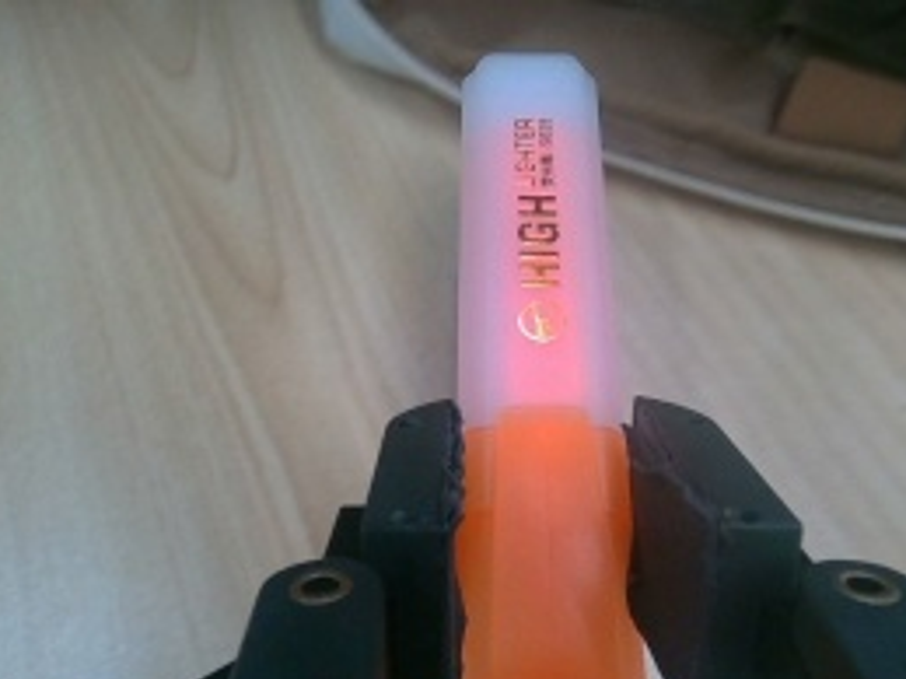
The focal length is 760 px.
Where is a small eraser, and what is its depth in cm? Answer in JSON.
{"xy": [848, 110], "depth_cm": 16.7}
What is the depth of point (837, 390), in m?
0.152
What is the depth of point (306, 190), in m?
0.178
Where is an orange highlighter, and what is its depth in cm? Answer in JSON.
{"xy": [554, 652], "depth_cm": 7.5}
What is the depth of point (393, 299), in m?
0.164
